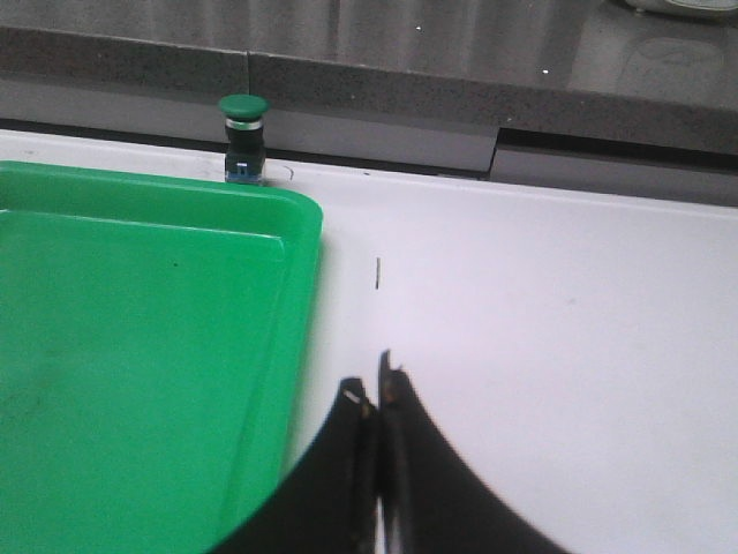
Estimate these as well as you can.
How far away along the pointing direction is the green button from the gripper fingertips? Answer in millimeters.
343 mm.

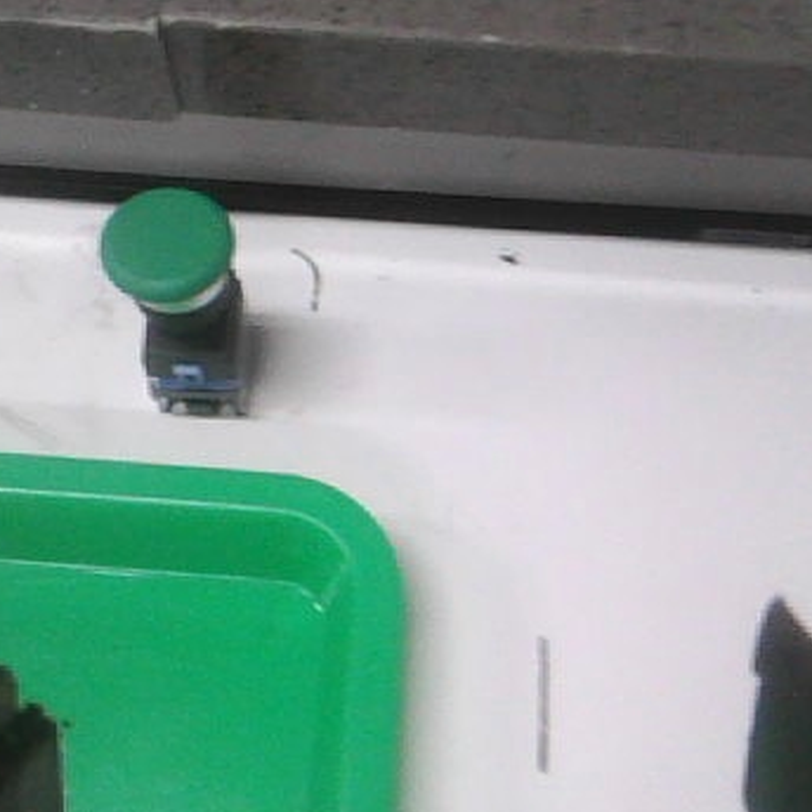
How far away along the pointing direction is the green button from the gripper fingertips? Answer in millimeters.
220 mm.

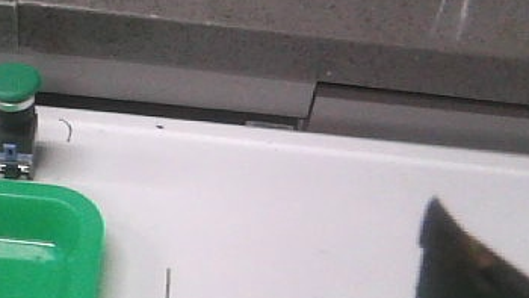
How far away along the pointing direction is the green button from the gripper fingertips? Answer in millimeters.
353 mm.

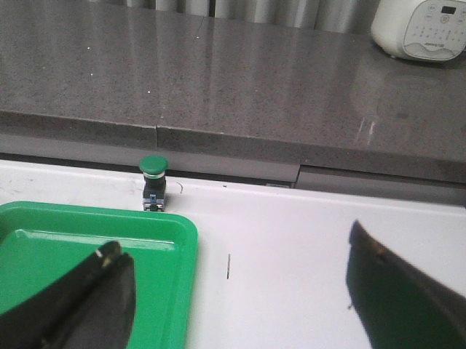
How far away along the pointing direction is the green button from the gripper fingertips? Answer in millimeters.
351 mm.

